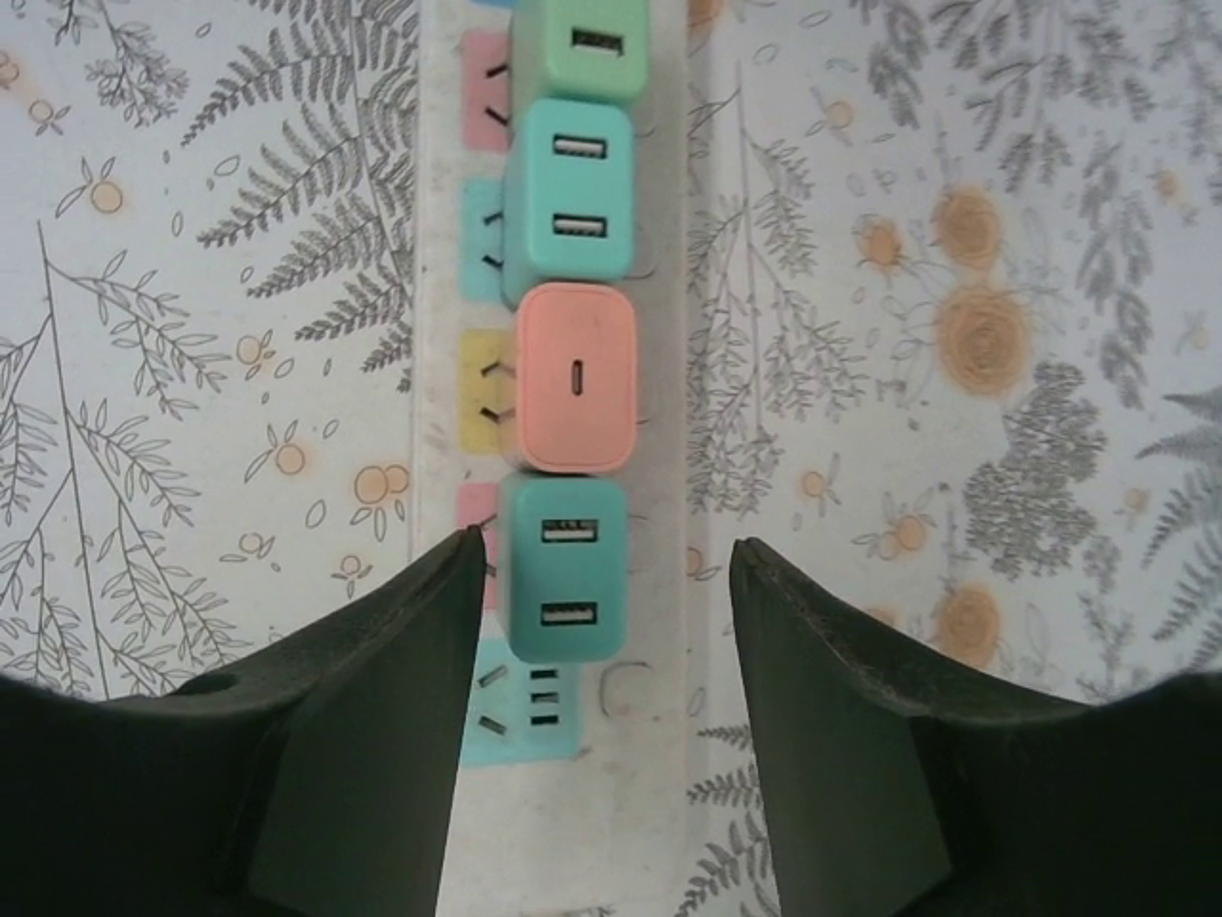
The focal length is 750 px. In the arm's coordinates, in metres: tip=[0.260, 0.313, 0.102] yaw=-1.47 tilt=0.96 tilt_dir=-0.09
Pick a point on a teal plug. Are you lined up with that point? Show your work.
Teal plug: at (562, 572)
Spot straight below the gripper: (589, 547)
Offset right in the picture: about -0.006 m
Offset up in the picture: about -0.005 m
Picture right, in the arm's axes = (cos(yaw), sin(yaw)) = (cos(-1.47), sin(-1.47)) = (0.101, -0.995)
Picture up, in the arm's axes = (-sin(yaw), cos(yaw)) = (0.995, 0.101)
Move = offset right * picture right + offset up * picture up = -0.006 * (0.101, -0.995) + (-0.005) * (0.995, 0.101) = (-0.006, 0.005) m
Goal = tip + move = (0.260, 0.313) + (-0.006, 0.005) = (0.254, 0.318) m
Length of the move = sqrt((-0.006)^2 + 0.005^2) = 0.008 m
Lined up (within 0.02 m)? 0.008 < 0.02, so yes
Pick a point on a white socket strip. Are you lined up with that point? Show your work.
White socket strip: at (548, 835)
Spot straight below the gripper: (589, 547)
Offset right in the picture: about 0.000 m
Offset up in the picture: about -0.081 m
Picture right, in the arm's axes = (cos(yaw), sin(yaw)) = (cos(-1.47), sin(-1.47)) = (0.101, -0.995)
Picture up, in the arm's axes = (-sin(yaw), cos(yaw)) = (0.995, 0.101)
Move = offset right * picture right + offset up * picture up = 0.000 * (0.101, -0.995) + (-0.081) * (0.995, 0.101) = (-0.081, -0.008) m
Goal = tip + move = (0.260, 0.313) + (-0.081, -0.008) = (0.179, 0.305) m
Length of the move = sqrt((-0.081)^2 + (-0.008)^2) = 0.081 m
Lined up (within 0.02 m)? 0.081 >= 0.02, so no
